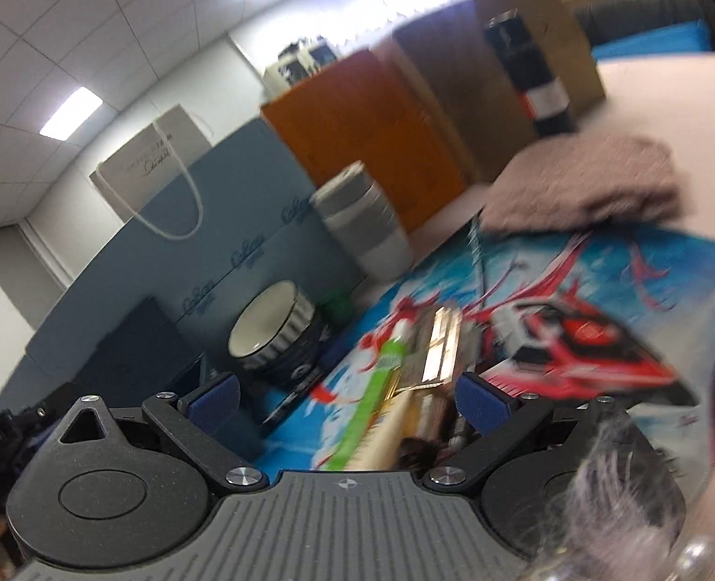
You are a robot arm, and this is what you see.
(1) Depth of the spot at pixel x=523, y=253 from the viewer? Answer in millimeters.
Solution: 326 mm.
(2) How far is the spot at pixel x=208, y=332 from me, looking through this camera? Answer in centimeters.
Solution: 41.1 cm.
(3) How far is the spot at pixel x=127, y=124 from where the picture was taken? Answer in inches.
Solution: 115.2 in.
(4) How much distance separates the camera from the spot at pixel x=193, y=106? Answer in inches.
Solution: 123.4 in.
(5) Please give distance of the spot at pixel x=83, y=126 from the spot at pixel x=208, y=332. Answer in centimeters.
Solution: 368.9 cm.
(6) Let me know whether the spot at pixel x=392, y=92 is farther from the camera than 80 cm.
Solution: No.
